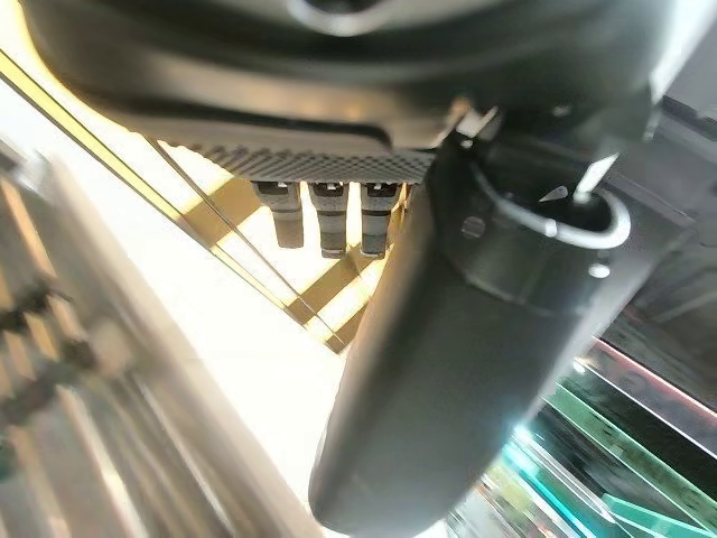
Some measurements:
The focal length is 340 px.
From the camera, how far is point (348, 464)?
about 8.9 centimeters
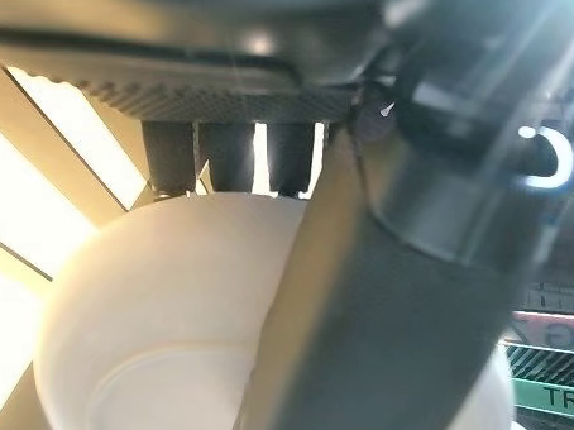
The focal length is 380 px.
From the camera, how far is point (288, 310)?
about 7.2 centimeters
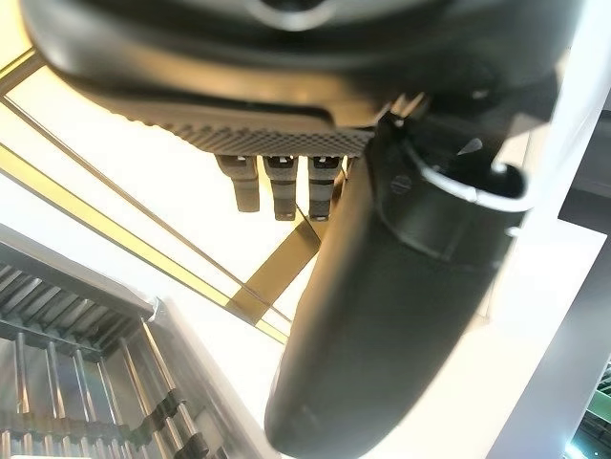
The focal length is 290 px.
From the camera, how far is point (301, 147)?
about 7.1 centimeters
